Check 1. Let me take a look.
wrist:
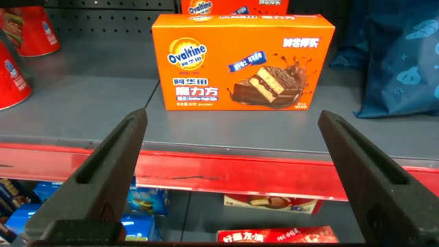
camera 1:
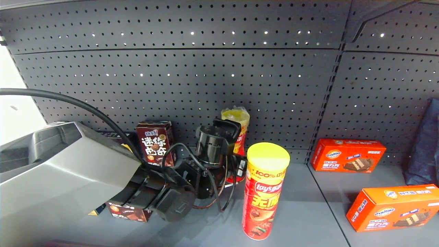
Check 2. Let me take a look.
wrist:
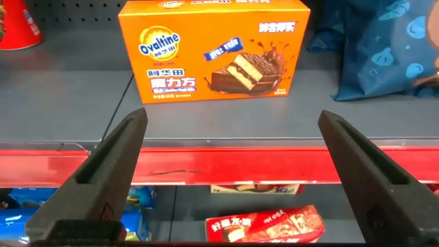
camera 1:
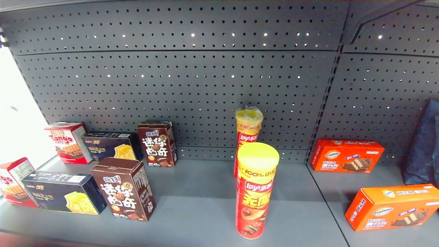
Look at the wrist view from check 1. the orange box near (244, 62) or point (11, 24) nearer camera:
The orange box near (244, 62).
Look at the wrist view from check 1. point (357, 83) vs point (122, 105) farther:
Point (357, 83).
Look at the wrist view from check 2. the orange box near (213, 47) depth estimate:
234 mm.
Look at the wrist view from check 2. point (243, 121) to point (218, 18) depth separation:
40 mm.
